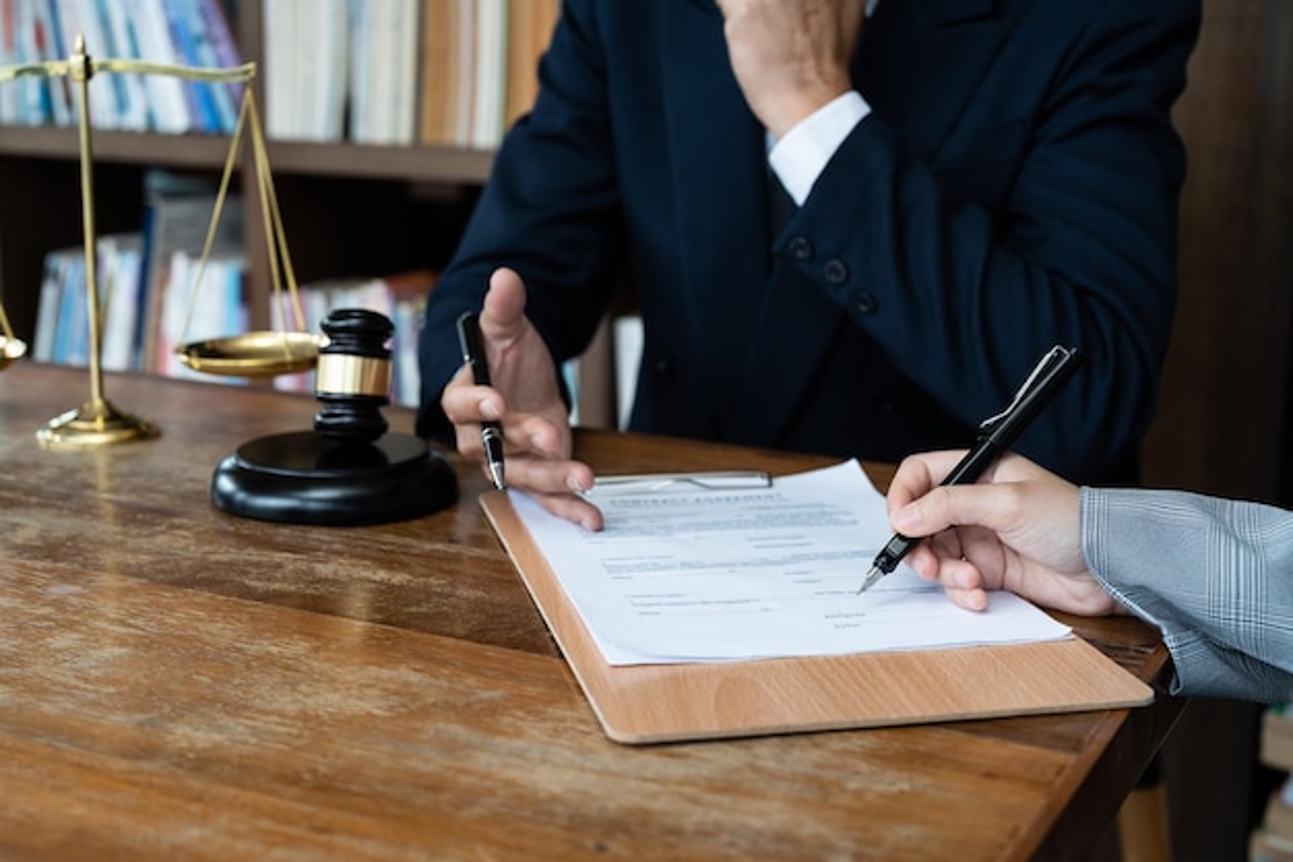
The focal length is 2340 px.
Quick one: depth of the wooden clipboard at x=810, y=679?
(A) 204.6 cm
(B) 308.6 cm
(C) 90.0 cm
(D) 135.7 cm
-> (C)
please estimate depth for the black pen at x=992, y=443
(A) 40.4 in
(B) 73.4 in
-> (A)
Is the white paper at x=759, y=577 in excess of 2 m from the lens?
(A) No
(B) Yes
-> (A)
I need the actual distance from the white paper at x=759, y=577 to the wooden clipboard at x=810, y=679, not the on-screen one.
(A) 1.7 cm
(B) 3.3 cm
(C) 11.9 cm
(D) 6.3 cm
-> (C)
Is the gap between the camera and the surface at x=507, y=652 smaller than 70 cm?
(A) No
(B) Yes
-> (A)
